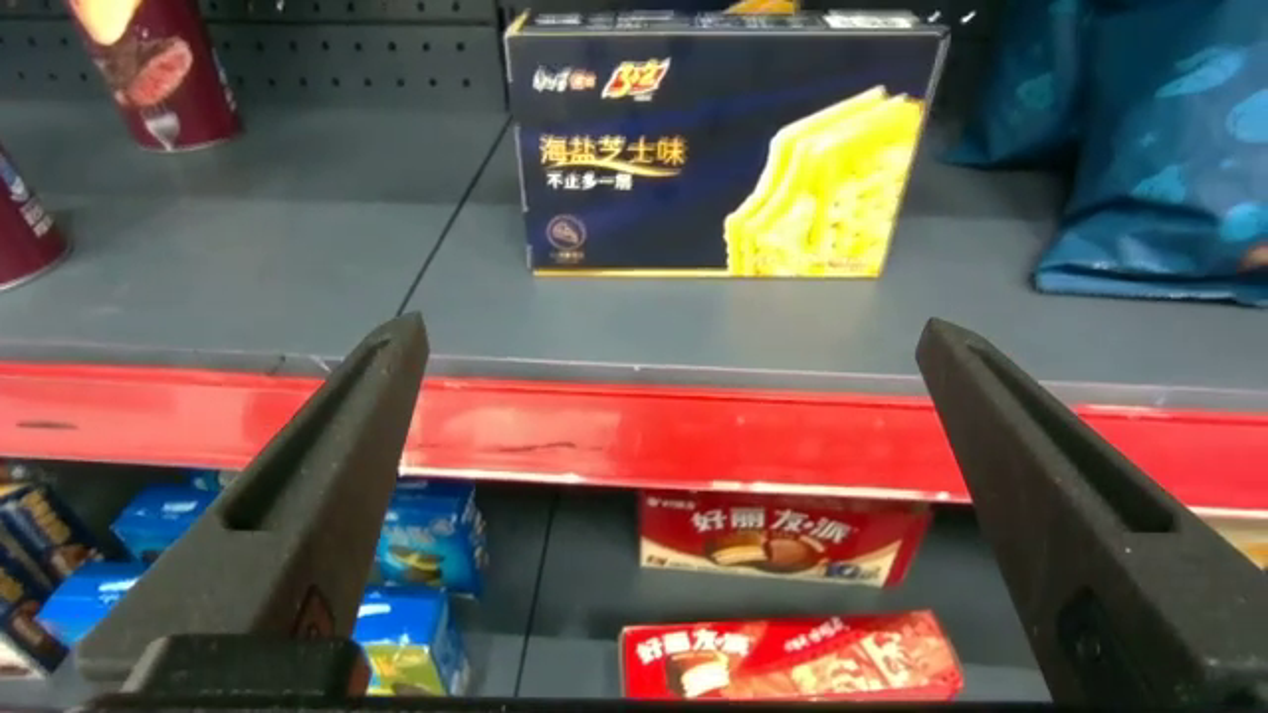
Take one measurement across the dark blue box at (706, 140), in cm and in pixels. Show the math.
Physical span: about 17.3 cm
Opposite edges: (517, 139), (921, 143)
Apparent span = sqrt((921 - 517)^2 + (143 - 139)^2) = 404 px
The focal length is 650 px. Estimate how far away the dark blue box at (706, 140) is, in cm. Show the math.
Distance from the camera = focal length * physical span / apparent span = 650 * 17.3 / 404 = 27.8 cm
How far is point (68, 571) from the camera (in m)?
0.600
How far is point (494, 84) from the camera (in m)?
0.484
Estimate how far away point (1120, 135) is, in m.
0.297
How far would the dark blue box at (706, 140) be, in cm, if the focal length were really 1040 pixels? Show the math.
Distance from the camera = focal length * physical span / apparent span = 1040 * 17.3 / 404 = 44.5 cm
